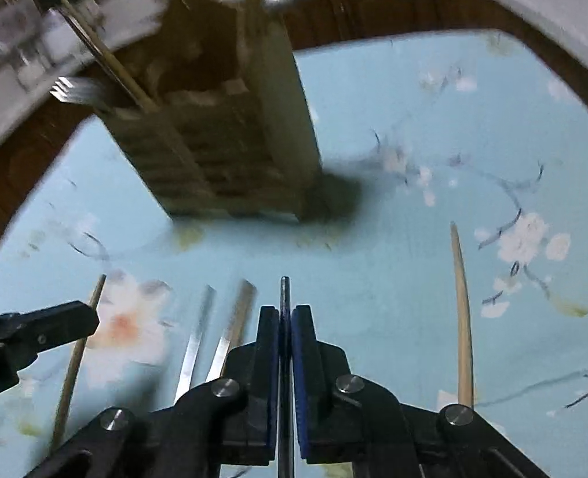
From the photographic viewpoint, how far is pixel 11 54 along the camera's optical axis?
4.044 ft

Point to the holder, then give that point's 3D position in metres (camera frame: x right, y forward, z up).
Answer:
(226, 140), at (-0.045, 0.231, 0.066)

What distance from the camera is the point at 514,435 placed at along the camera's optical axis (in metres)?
0.135

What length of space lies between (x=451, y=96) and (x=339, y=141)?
138 mm

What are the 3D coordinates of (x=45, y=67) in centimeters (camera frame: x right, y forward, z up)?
(-125.3, 132.5, 85.8)

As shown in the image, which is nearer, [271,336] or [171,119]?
[271,336]

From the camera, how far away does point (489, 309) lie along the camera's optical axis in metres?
0.184

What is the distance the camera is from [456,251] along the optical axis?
21.7cm

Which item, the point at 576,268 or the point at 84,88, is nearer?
the point at 576,268

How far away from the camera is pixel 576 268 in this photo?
17.7 centimetres

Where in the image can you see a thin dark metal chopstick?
(284, 291)

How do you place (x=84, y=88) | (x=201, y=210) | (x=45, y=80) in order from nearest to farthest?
1. (x=84, y=88)
2. (x=201, y=210)
3. (x=45, y=80)

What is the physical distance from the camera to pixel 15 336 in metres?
0.127

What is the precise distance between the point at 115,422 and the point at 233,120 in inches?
7.49

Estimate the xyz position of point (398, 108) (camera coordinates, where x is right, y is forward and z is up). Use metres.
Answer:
(0.108, 0.340, 0.134)

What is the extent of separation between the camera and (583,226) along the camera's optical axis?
19.3 centimetres

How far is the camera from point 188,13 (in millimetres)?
221

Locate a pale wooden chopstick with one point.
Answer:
[461, 308]

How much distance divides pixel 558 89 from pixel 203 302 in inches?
16.82

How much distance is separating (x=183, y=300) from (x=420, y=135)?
0.245 metres
